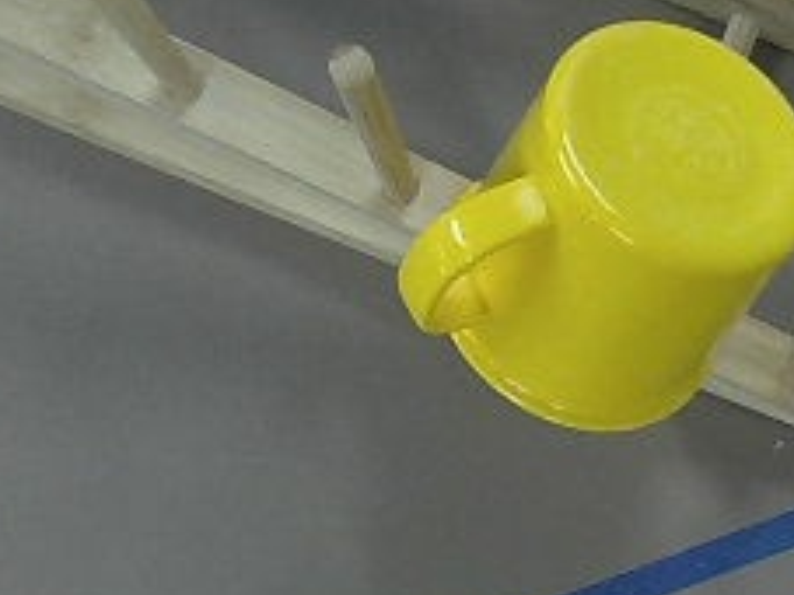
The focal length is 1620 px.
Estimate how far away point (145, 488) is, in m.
0.446
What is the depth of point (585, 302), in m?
0.356
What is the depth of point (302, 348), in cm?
45.1
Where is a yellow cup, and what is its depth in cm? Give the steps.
Location: (589, 278)
Opposite edges: (500, 386), (752, 68)
Size in the image = sqrt((752 - 500)**2 + (386 - 68)**2) = 406 px
Physical size ~ 9.3 cm
Distance = focal length * physical size / size in the image = 1620 * 9.3 / 406 = 37.1 cm
